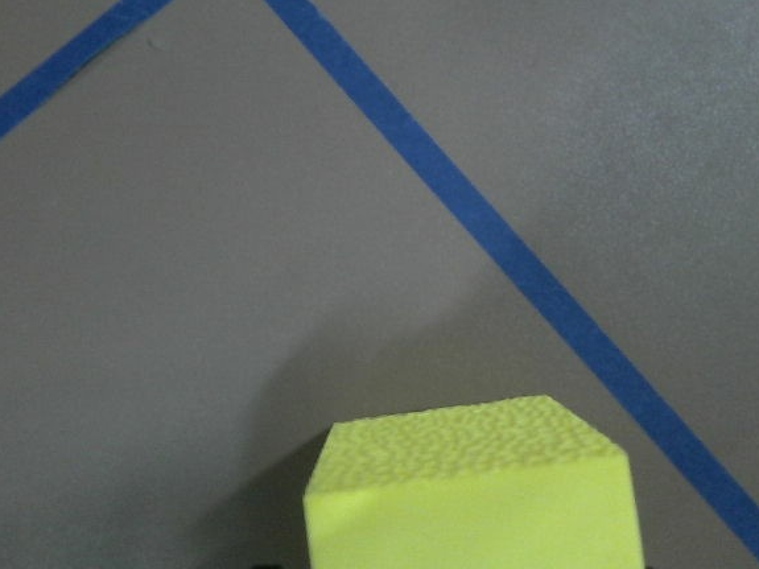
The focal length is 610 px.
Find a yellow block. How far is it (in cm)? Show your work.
Position in the image: (507, 483)
Edges: (309, 482), (631, 482)
Size in pixels = 631 - 309 = 322 px
True size ~ 6.0 cm
Depth = focal length * true size / size in pixels = 610 * 6.0 / 322 = 11.4 cm
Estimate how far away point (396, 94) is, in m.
0.176
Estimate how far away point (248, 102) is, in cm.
17.6
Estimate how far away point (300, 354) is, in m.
0.172
